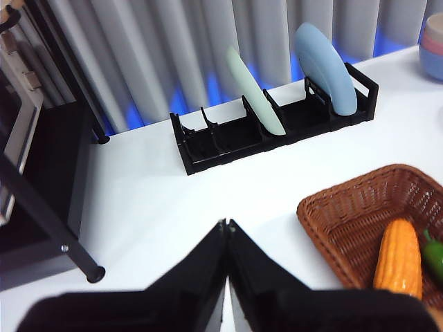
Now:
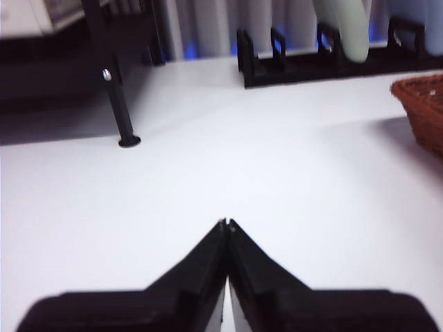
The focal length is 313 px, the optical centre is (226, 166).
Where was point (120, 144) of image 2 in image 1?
[88, 281]
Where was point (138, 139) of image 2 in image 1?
[103, 270]
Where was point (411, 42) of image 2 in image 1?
[323, 103]
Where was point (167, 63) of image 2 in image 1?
[110, 136]
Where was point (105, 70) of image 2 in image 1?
[62, 246]
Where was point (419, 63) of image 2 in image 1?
[332, 125]
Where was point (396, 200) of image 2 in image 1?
hidden
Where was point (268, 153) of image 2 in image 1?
hidden
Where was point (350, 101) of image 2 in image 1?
[276, 184]
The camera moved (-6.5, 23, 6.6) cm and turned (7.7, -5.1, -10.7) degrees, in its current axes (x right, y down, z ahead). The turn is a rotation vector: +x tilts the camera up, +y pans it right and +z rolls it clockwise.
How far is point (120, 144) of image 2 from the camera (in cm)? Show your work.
Match in image 1: (88, 281)
Lens distortion: small
With the camera's turn undone = (88, 281) rotated by (-7.7, 5.1, 10.7) degrees = (91, 299)
Parallax in y = 299 - 144 = 155 px
Pixels from centre = 299 - 166 = 133 px
Depth = (focal length * move down - pixels from centre * move ahead) / parallax = (313 * 23 - 133 * 6.6) / 155 = (7199 - 877.8) / 155 = 6321.2 / 155 = 40.8 cm
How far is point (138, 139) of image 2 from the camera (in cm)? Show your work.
Match in image 1: (103, 270)
Lens distortion: small
With the camera's turn undone = (103, 270) rotated by (-7.7, 5.1, 10.7) degrees = (108, 291)
Parallax in y = 291 - 139 = 152 px
Pixels from centre = 291 - 166 = 125 px
Depth = (focal length * move down - pixels from centre * move ahead) / parallax = (313 * 23 - 125 * 6.6) / 152 = (7199 - 825) / 152 = 6374 / 152 = 41.9 cm
